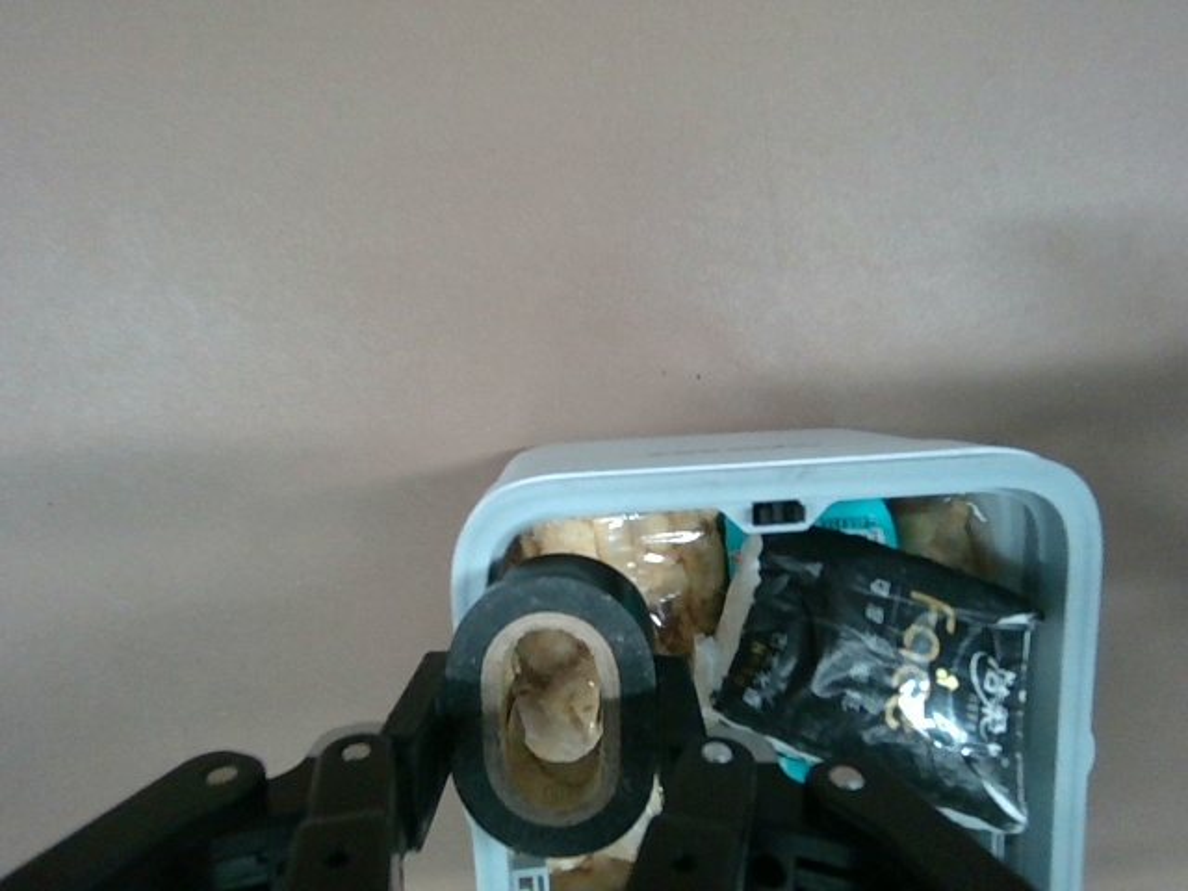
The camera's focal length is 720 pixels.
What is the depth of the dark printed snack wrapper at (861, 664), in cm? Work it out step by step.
True size ≈ 6.7 cm
Edge pixels: (745, 627), (1022, 716)
Size in pixels = √((1022 - 745)² + (716 - 627)²) = 291 px
Depth = focal length · true size / size in pixels = 720 · 6.7 / 291 = 16.6 cm
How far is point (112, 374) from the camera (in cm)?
26.1
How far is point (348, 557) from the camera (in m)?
0.273
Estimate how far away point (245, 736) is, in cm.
27.9
